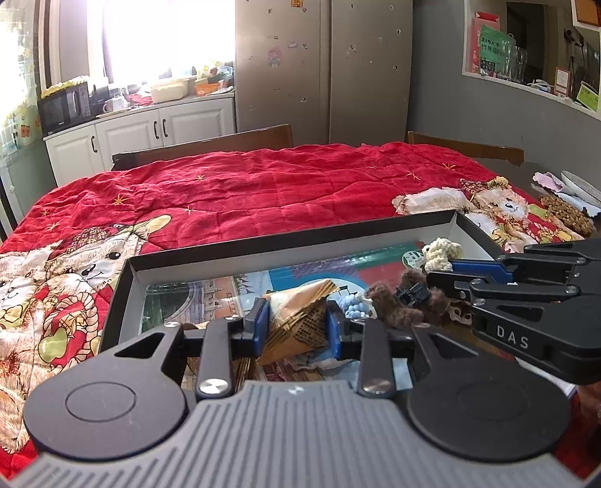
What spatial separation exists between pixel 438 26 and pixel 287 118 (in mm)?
956

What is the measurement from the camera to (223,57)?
1.57 metres

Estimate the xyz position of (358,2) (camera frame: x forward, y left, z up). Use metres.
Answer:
(0.966, -0.295, 1.138)

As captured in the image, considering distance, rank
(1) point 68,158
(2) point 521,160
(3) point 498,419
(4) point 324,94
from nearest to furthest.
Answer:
1. (3) point 498,419
2. (2) point 521,160
3. (4) point 324,94
4. (1) point 68,158

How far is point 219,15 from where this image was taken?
146.0cm

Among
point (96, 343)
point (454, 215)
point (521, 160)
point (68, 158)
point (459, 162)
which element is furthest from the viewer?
point (68, 158)

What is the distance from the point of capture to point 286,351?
0.455 ft

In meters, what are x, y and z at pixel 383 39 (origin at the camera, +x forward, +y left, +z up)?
(1.098, -0.437, 1.002)

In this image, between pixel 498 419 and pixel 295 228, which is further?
pixel 295 228

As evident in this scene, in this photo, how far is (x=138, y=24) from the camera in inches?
52.87

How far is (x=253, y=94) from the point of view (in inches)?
45.56

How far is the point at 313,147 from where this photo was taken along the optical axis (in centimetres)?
51.7

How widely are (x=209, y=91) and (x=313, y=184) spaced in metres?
1.51

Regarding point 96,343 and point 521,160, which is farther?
point 521,160

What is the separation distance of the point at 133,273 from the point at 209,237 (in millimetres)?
105

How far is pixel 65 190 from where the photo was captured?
388mm

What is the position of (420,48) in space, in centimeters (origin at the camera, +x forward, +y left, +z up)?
(115.2, -67.0, 103.5)

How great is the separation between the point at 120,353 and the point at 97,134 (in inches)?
73.13

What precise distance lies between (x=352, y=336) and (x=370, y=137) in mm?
1454

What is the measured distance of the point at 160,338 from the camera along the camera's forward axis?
8.4cm

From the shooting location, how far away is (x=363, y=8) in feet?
3.24

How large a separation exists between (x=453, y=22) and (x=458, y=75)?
29.4cm

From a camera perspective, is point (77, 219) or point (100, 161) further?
point (100, 161)
